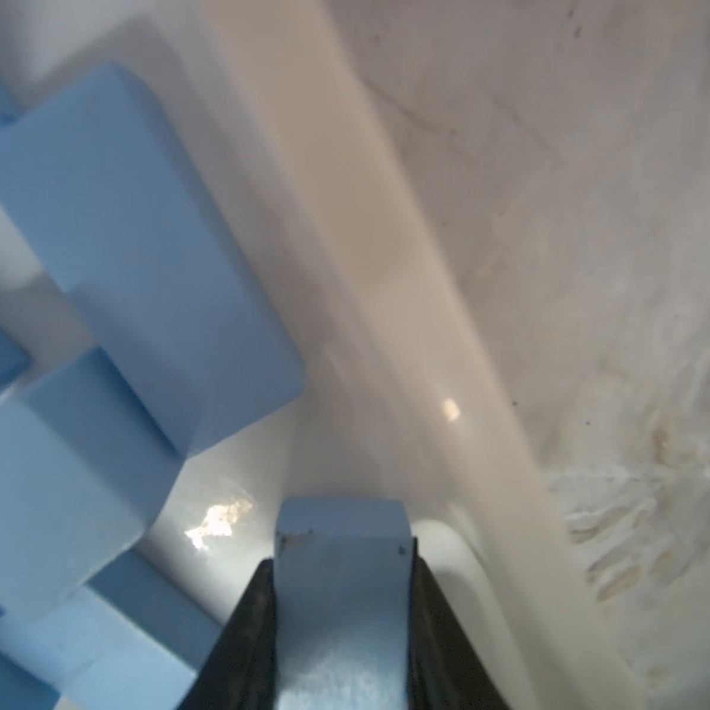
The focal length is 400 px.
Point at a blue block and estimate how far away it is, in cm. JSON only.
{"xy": [88, 173], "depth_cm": 6.4}
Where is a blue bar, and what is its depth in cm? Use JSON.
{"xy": [41, 491], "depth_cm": 6.3}
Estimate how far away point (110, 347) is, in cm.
7.2
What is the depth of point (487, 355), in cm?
9.6
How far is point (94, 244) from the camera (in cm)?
6.7
